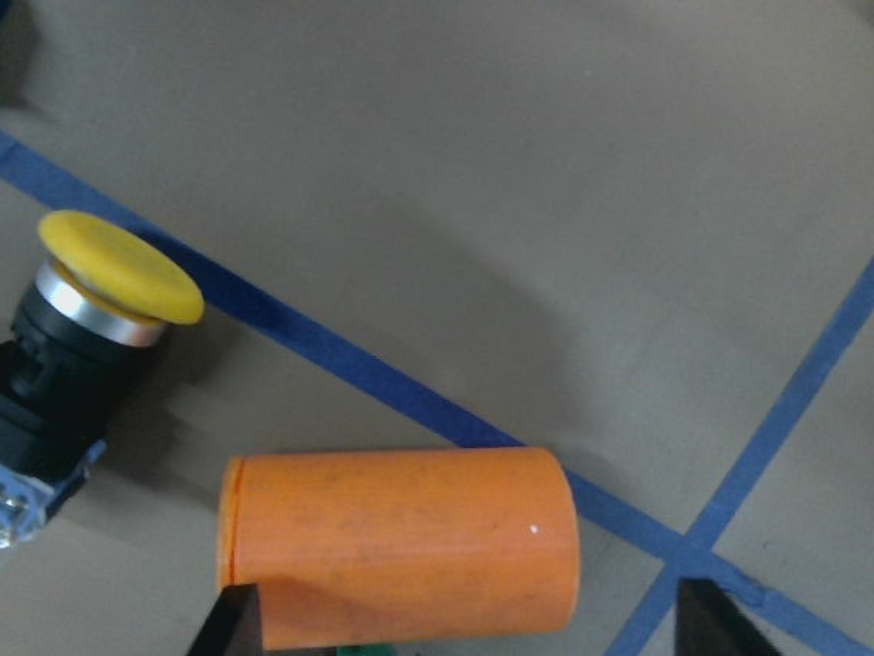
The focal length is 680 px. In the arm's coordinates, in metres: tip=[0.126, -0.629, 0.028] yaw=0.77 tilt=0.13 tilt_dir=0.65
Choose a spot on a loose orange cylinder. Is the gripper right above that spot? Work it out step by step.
Loose orange cylinder: pixel (397, 541)
Spot straight below the gripper: (462, 597)
Gap right in the picture ≈ -0.015 m
Gap up in the picture ≈ 0.017 m
Picture right, in the arm's axes = (cos(yaw), sin(yaw)) = (cos(0.77), sin(0.77)) = (0.718, 0.696)
Picture up, in the arm's axes = (-sin(yaw), cos(yaw)) = (-0.696, 0.718)
Move = gap right · picture right + gap up · picture up = -0.015 · (0.718, 0.696) + 0.017 · (-0.696, 0.718) = (-0.023, 0.002) m
New position = tip + move = (0.126, -0.629) + (-0.023, 0.002) = (0.103, -0.627) m
Distance to move = √((-0.023)² + 0.002²) = 0.023 m
Lined up (within 0.02 m)? 0.023 ≥ 0.02, so no
